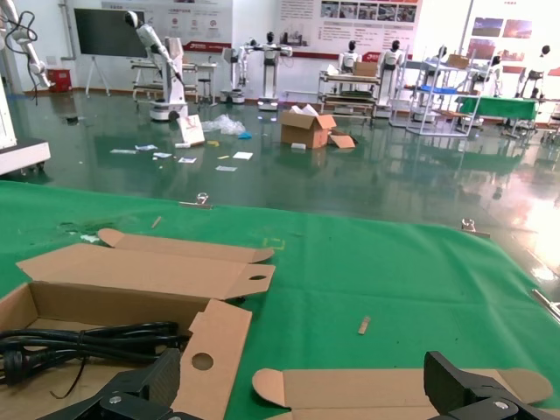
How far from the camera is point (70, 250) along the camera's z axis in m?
0.51

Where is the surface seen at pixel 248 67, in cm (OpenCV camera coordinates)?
(-57.6, -246.1, 582.1)

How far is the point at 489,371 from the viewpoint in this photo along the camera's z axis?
386mm

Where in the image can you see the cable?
[87, 341]

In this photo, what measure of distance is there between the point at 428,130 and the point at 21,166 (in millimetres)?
4827

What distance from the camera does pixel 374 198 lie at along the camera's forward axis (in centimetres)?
292.9

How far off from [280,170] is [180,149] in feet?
3.96

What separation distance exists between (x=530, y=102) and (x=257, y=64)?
401.3cm

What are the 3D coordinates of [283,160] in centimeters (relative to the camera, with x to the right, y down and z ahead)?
(2.2, -55.1, 366.6)

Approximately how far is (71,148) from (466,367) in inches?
158.35

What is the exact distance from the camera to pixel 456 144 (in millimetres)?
4545

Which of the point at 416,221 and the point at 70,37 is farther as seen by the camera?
the point at 70,37

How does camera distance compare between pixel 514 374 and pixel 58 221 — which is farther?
pixel 58 221

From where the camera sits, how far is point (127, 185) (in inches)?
111.03

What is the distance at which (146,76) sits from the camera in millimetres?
5669

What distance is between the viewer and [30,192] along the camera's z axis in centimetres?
75.5

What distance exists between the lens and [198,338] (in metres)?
0.33

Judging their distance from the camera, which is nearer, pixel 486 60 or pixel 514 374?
pixel 514 374

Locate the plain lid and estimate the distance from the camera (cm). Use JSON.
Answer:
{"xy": [394, 389], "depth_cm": 35.5}
